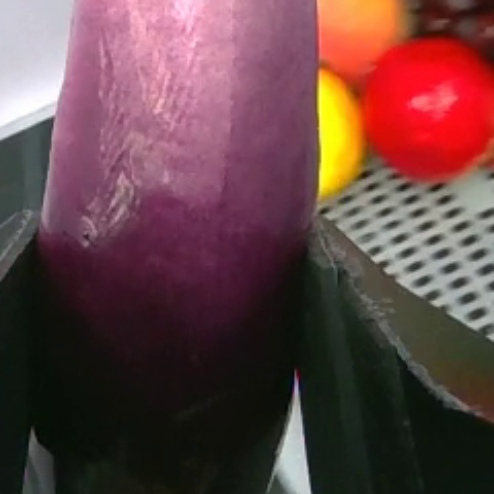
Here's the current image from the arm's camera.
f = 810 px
[INFO] can see the red fruit: yes
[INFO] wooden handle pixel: not in this picture
[INFO] glossy purple eggplant pixel: (182, 64)
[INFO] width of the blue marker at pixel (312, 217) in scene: not in this picture
